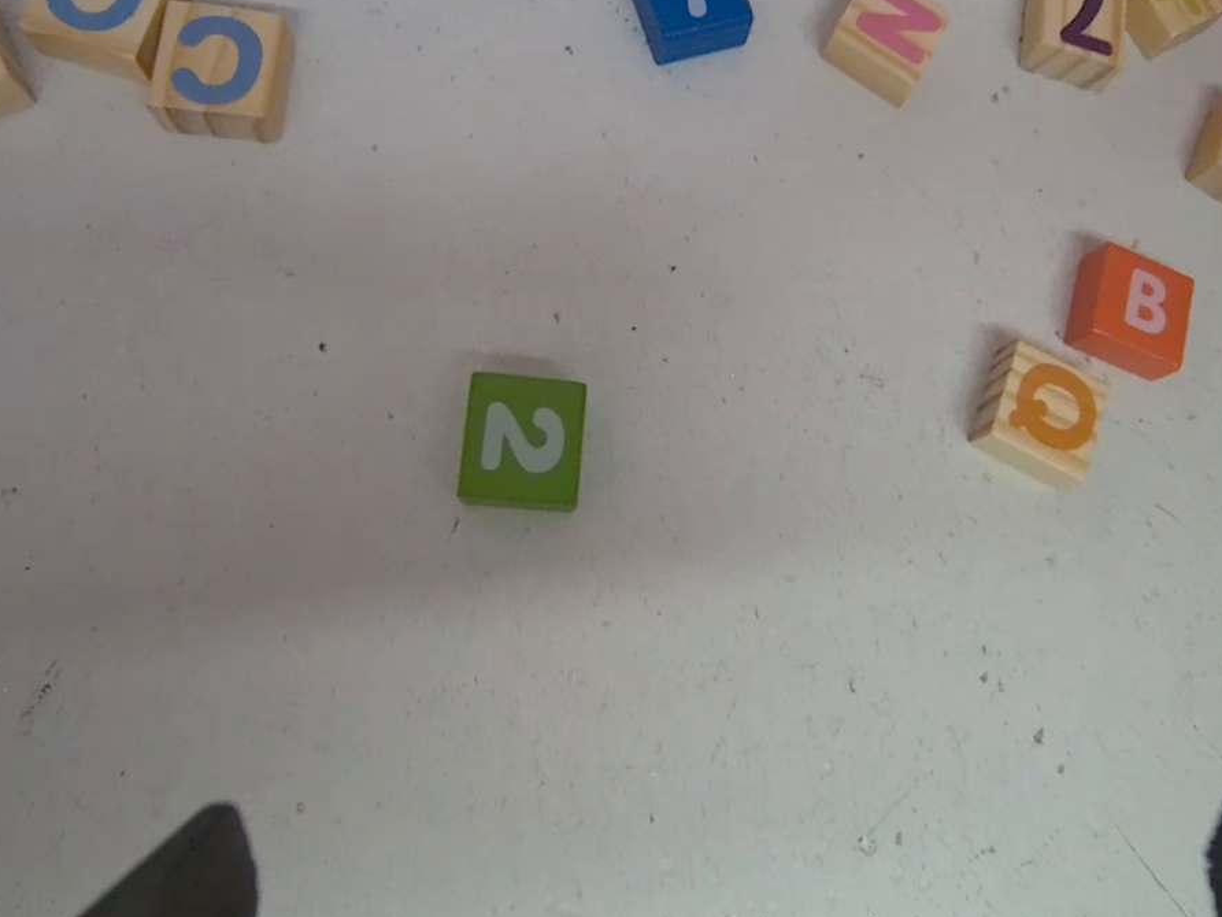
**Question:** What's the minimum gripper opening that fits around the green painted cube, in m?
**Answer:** 0.029 m

